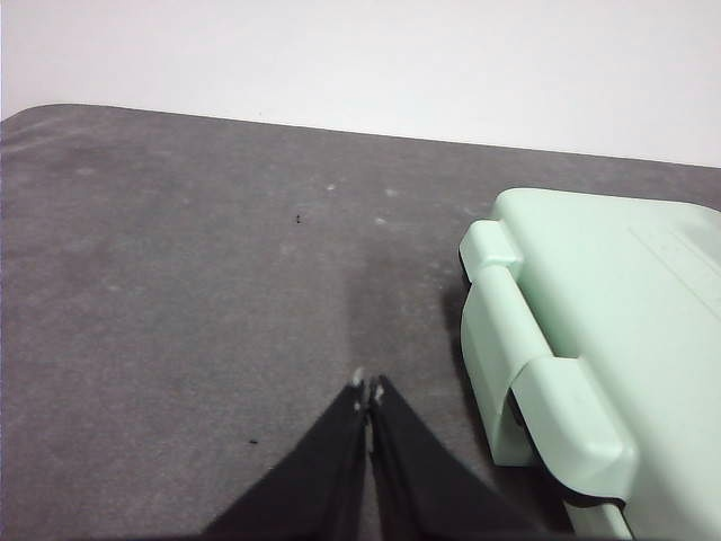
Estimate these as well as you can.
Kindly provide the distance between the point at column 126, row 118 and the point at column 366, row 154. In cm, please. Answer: 29.9 centimetres
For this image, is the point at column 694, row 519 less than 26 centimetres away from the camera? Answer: Yes
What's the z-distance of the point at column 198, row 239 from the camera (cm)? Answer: 40.6 centimetres
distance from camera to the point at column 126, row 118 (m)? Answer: 0.634 metres
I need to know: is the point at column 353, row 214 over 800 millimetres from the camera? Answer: No
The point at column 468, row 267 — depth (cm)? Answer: 29.8 centimetres
